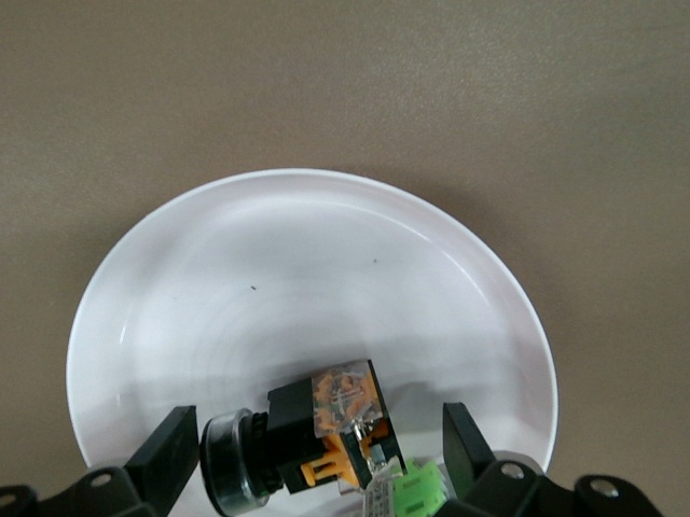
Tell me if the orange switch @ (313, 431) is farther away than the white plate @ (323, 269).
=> Nope.
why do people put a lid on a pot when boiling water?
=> the lid keeps the heat in, so the water boils faster.
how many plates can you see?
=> just one
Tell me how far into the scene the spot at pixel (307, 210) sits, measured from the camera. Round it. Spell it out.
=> Fifteen centimetres.
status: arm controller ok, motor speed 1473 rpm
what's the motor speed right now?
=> the motor speed is 1473 rpm.
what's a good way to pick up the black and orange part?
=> grip it by its sides
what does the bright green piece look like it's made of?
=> it looks like it's made of plastic.
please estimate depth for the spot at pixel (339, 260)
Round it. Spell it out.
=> Sixteen centimetres.
